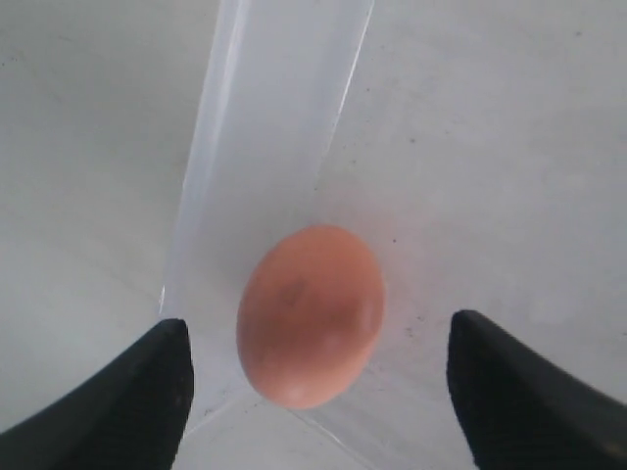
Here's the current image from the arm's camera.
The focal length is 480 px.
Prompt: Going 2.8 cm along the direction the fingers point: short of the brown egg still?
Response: No

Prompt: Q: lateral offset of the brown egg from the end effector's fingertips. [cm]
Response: Left: 0.2 cm

